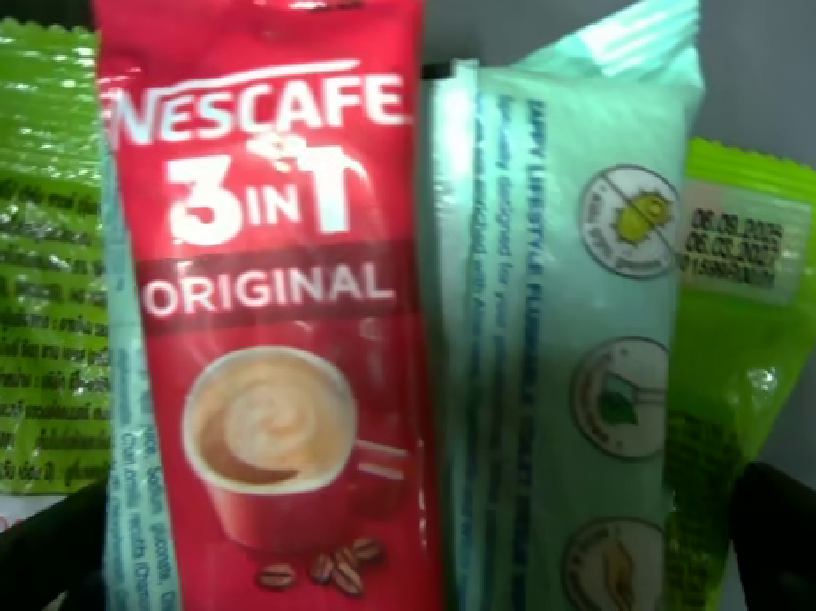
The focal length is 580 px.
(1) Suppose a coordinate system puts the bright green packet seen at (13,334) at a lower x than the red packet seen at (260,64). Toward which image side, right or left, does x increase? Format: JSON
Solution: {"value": "right"}
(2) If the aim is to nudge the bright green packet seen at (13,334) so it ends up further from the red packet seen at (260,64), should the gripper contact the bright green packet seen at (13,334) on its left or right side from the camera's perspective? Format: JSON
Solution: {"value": "right"}
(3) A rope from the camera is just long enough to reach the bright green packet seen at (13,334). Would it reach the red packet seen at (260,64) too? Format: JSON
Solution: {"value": "yes"}
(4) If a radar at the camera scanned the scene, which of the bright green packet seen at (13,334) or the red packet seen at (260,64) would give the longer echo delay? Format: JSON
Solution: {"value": "the bright green packet"}
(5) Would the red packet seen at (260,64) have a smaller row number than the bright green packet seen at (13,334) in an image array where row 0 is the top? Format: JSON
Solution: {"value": "yes"}
